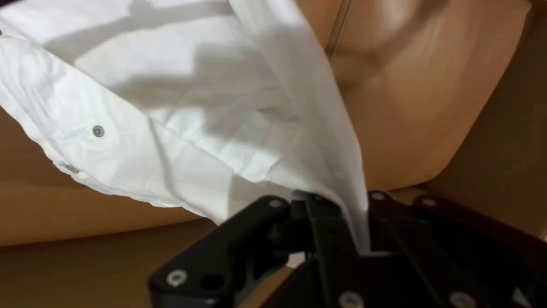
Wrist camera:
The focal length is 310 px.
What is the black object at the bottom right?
a gripper

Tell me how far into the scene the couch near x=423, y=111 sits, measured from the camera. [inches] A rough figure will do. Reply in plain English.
The camera is 23 inches from the couch near x=423, y=111.

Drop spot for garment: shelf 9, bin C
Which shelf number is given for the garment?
shelf 9

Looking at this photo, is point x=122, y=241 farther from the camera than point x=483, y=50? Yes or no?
No.

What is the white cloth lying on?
The white cloth is lying on a tan, leather-like cushioned surface.

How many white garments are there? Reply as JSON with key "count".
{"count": 1}

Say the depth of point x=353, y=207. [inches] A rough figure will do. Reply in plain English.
Roughly 5 inches.

